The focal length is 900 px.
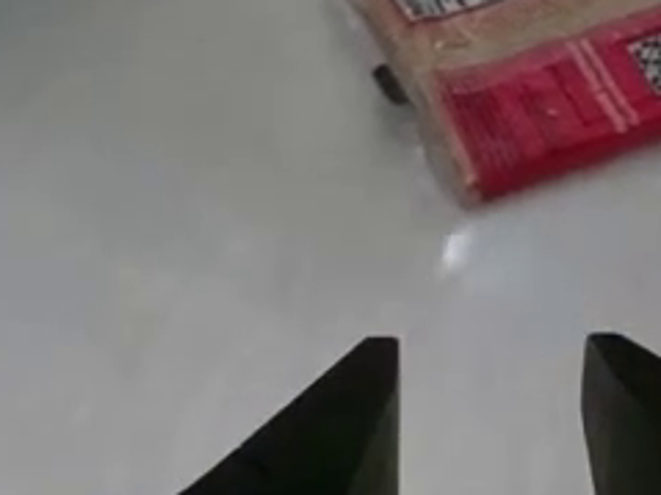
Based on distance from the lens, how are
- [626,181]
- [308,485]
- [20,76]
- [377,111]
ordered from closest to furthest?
[308,485] < [626,181] < [377,111] < [20,76]

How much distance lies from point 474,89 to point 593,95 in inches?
1.39

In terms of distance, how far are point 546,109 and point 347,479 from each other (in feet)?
0.677

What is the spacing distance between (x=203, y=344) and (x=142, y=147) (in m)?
0.074

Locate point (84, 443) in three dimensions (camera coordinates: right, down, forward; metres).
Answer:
(-0.063, 0.051, 0.240)

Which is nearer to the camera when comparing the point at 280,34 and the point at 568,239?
the point at 568,239

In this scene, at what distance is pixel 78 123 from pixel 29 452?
4.30 inches

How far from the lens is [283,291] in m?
0.254

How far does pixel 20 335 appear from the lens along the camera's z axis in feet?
0.851

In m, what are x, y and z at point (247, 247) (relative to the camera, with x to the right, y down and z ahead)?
(-0.023, 0.000, 0.263)

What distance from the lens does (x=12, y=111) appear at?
30.4 cm

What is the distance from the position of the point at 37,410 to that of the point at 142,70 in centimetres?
11.9

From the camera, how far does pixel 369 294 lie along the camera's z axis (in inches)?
9.80

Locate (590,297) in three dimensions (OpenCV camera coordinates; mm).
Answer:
(71, 14, 238)

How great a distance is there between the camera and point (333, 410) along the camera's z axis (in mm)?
84

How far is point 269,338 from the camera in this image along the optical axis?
24.7 centimetres

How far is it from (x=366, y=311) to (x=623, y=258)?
73 mm

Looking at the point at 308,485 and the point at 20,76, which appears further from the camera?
the point at 20,76

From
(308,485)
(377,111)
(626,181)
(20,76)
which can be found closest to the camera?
(308,485)

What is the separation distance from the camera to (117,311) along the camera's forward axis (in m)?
0.259

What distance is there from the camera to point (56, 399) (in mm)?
247

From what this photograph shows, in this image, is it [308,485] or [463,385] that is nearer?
[308,485]

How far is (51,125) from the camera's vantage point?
29.8 centimetres
